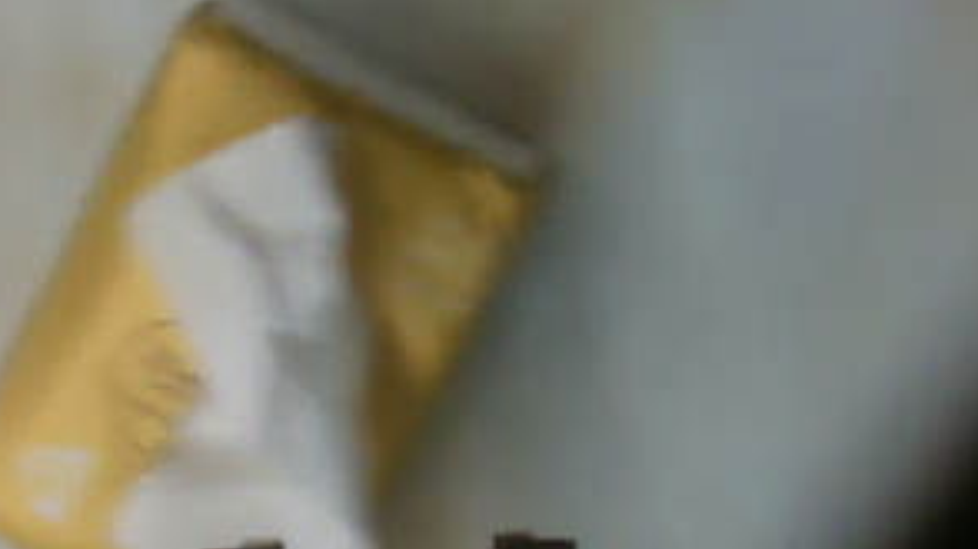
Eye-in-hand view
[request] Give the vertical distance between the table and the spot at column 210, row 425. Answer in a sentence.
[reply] Measured up from the table, the spot at column 210, row 425 is at 6.3 centimetres.
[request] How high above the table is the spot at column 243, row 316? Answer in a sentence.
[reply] Relative to the table, the height of the spot at column 243, row 316 is 7.6 centimetres.
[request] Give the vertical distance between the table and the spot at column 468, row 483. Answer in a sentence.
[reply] Relative to the table, the height of the spot at column 468, row 483 is 0.0 centimetres.
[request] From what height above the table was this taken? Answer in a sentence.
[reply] The camera is 37.6 centimetres above the table.
